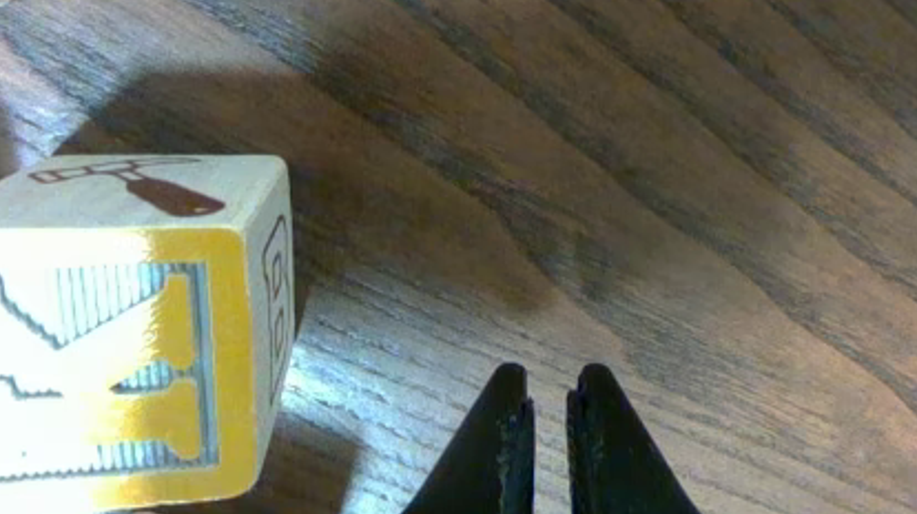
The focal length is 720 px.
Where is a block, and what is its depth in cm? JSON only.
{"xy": [94, 282], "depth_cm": 6.6}
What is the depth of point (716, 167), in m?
0.110
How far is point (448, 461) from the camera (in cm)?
6.8
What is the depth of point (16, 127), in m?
0.089
